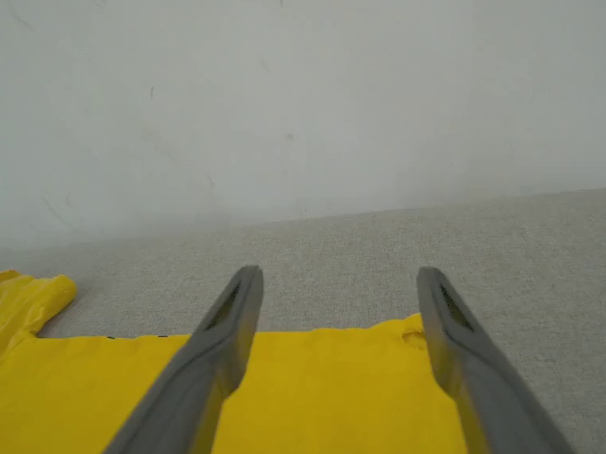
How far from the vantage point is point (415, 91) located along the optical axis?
17.69 inches

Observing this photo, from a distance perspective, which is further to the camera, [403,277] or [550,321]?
[403,277]

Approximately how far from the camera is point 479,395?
2.54 inches

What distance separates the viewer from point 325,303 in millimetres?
269

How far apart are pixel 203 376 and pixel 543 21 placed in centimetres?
47.9

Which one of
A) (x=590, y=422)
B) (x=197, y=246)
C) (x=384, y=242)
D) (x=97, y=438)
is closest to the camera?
(x=590, y=422)

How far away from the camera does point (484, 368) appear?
0.069m

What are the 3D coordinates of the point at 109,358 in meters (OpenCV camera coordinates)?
(-0.126, 0.086, 0.261)

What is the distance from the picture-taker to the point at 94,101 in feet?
1.711

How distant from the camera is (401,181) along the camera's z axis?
51.0 cm

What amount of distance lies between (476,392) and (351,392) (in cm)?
14.9

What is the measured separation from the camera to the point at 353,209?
544 mm

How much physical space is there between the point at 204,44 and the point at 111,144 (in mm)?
194

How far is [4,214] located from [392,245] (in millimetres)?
635

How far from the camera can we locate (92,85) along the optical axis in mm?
510

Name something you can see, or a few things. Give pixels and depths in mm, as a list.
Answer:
- pale wall (344, 64): 448 mm
- cloth (328, 419): 192 mm

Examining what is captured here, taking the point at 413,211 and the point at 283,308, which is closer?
the point at 283,308

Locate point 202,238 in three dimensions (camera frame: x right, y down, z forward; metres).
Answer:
(-0.102, 0.012, 0.416)
